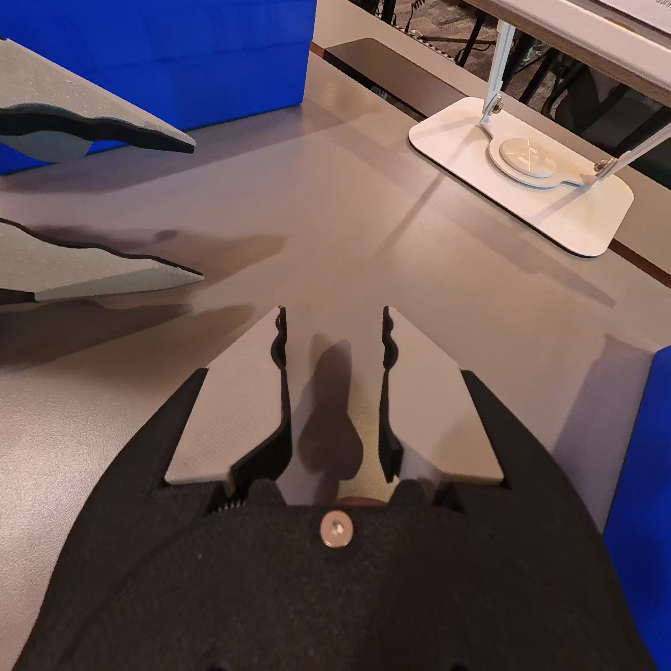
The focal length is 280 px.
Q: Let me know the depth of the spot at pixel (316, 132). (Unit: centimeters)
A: 28.2
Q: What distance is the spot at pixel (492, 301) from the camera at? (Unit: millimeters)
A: 219
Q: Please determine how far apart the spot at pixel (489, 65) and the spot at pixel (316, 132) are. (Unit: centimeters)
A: 302.1
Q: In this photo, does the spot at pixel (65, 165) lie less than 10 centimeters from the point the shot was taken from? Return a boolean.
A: False
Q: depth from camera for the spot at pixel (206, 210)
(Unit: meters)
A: 0.217
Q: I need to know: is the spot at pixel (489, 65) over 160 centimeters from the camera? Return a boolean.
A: True
